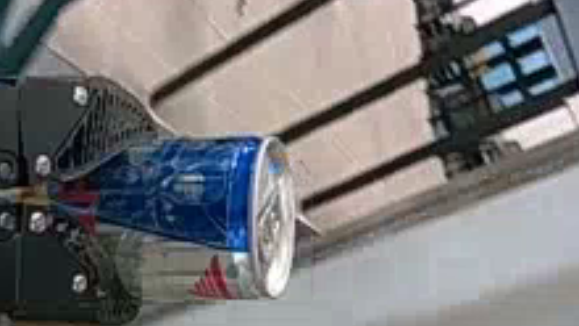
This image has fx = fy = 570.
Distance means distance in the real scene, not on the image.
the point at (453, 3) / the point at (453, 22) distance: 6.3 in
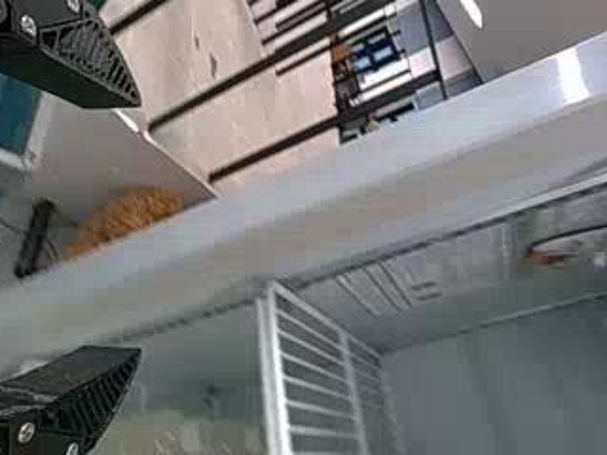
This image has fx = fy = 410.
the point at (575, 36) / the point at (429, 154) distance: 179.2 in
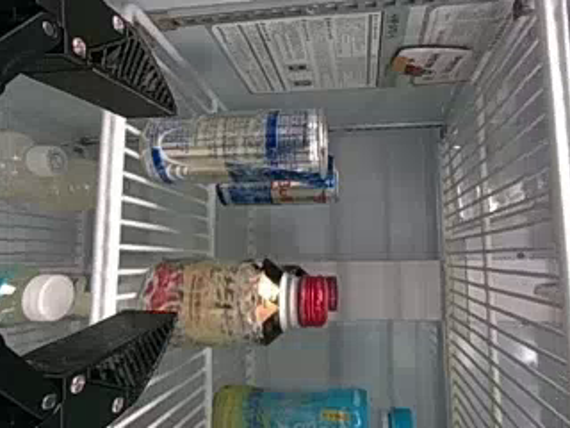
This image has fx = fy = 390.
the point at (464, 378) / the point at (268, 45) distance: 17.0 in
